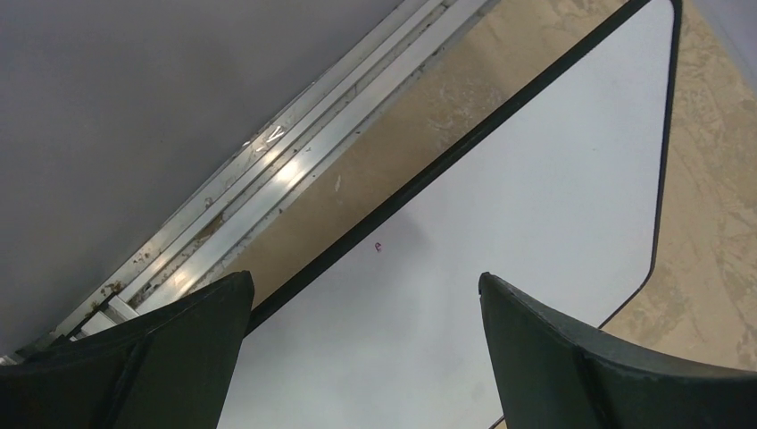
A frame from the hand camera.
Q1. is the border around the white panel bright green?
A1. no, the border around the white panel is dark, close to black.

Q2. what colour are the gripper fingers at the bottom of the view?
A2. they're black.

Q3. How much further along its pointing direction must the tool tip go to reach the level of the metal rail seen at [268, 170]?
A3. Estimated 18.1 centimetres.

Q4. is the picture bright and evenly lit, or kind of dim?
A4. it's kind of dim overall, with a bright glare spot on the metal track.

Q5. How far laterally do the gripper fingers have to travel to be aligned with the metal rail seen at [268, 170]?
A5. Roughly 9.6 centimetres to the left.

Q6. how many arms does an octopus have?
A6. an octopus has eight arms.

